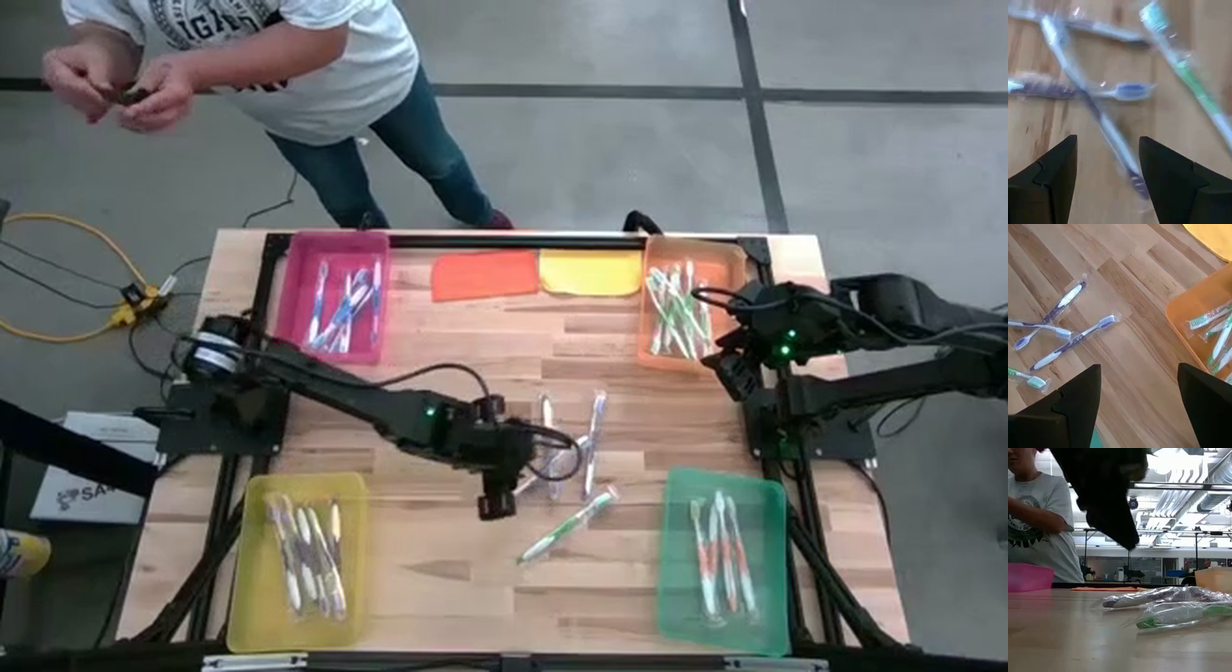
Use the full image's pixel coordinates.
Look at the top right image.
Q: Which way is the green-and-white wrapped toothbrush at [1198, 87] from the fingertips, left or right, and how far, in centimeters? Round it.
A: 10 centimeters right
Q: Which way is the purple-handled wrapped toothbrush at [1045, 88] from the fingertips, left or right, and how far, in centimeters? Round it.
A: 5 centimeters left
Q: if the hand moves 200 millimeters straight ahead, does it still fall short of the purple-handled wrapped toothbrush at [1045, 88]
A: no
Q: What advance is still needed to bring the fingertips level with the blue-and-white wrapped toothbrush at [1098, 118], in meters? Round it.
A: 0.08 meters
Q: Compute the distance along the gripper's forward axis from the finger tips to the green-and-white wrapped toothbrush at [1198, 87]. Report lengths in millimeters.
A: 106 millimeters
